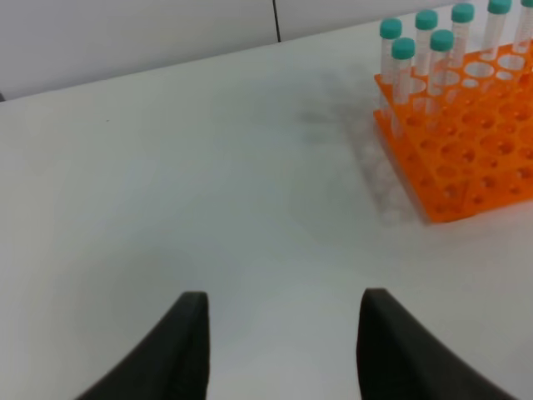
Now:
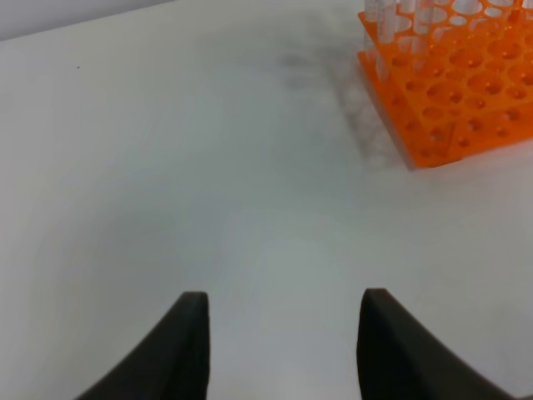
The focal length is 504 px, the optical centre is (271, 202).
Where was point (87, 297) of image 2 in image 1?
[106, 341]
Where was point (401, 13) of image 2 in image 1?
[416, 76]
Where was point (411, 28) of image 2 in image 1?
[425, 90]
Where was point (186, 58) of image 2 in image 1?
[210, 113]
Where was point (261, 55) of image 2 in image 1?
[281, 111]
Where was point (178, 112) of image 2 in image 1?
[201, 163]
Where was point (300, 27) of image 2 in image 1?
[319, 85]
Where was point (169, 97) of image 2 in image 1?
[193, 148]
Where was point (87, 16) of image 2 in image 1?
[120, 72]
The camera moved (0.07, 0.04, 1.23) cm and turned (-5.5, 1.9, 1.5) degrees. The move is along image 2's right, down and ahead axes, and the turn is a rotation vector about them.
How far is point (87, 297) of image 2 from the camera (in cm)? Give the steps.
In image 1: (106, 341)
Lens distortion: small
Corrected for the turn = (106, 341) rotated by (5.5, -1.9, -1.5) degrees = (94, 296)
Disparity in x = 94 − 87 = 7 px, too small to triangulate
Estimated depth ≈ 33.5 cm
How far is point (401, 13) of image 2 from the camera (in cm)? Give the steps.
In image 1: (416, 76)
Lens distortion: small
Corrected for the turn = (416, 76) rotated by (5.5, -1.9, -1.5) degrees = (398, 21)
Disparity in y = 21 − 13 = 8 px, too small to triangulate
Estimated depth ≈ 35.6 cm
